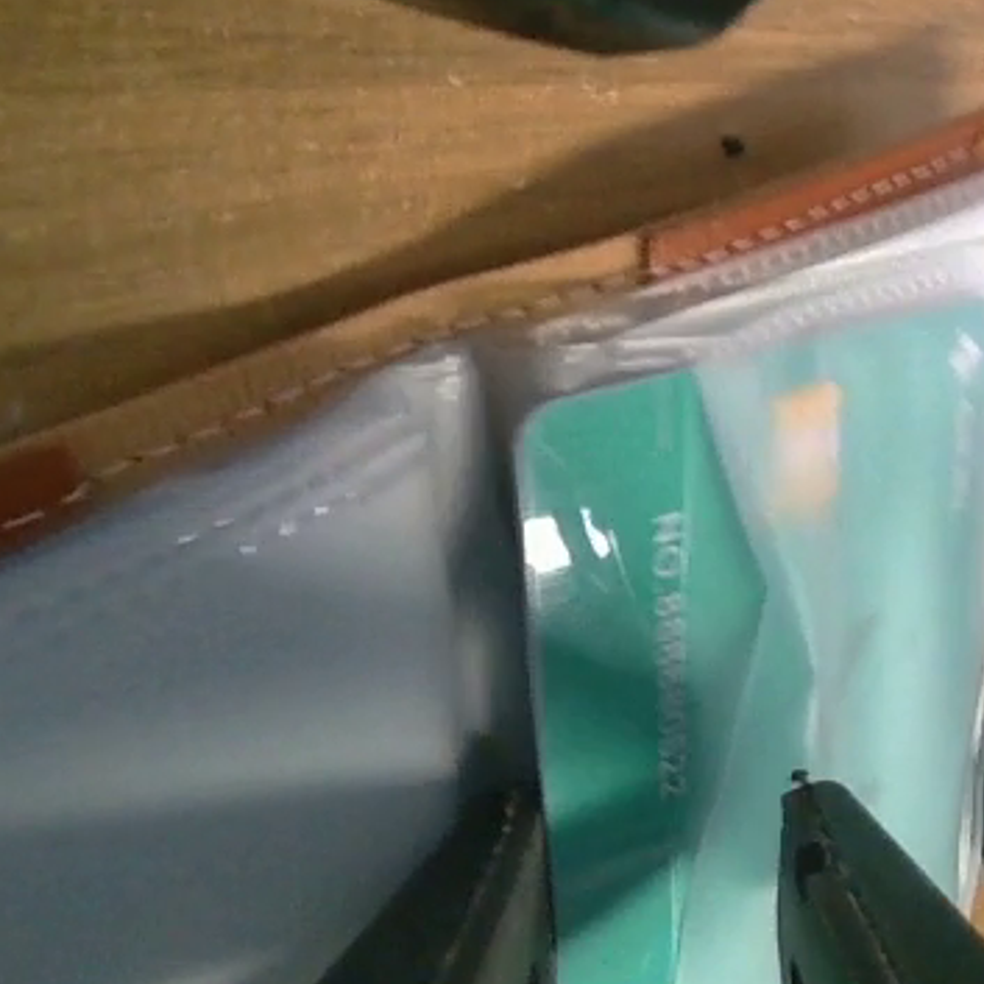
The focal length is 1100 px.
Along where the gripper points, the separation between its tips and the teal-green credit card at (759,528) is 1.0 centimeters.
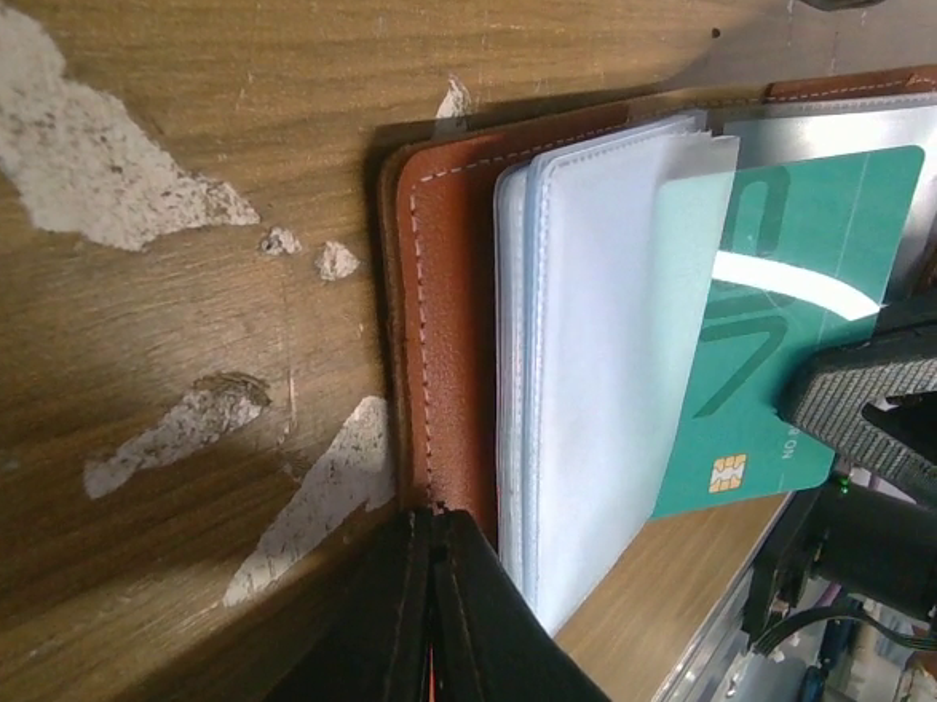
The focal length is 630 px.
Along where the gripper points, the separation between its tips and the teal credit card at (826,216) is 4.5 centimeters.
